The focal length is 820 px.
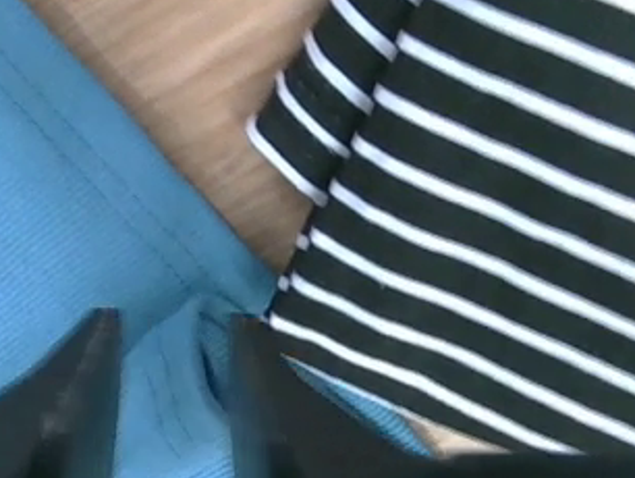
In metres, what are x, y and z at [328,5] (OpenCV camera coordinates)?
(0.002, -0.043, 0.150)

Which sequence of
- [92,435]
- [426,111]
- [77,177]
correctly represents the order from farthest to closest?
[77,177] → [426,111] → [92,435]

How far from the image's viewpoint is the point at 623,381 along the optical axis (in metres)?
0.153

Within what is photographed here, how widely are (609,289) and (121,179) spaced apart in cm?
9.4

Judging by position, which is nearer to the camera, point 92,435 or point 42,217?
point 92,435

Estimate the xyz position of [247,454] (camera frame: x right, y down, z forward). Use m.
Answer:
(-0.009, 0.028, 0.105)

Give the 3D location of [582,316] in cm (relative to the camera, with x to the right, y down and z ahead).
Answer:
(4.5, 1.3, 14.9)

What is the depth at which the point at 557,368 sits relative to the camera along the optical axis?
154 mm

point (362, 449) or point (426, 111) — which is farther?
point (426, 111)

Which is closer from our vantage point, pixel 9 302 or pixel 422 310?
pixel 422 310

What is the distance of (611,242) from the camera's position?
0.144 meters

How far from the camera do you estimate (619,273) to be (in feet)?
0.477

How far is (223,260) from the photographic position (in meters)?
0.174

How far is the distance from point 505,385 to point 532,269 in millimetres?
24

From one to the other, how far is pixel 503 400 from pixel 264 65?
79 millimetres

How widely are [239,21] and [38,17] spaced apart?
0.135 feet

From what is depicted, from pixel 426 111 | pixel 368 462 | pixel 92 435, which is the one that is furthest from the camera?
pixel 426 111

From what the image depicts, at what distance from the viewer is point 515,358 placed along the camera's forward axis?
0.508ft

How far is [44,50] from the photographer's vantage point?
6.23 inches

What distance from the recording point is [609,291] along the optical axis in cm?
14.7

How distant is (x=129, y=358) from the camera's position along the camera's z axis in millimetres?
173

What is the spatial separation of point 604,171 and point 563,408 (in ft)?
0.150

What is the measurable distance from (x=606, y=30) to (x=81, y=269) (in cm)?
11.0
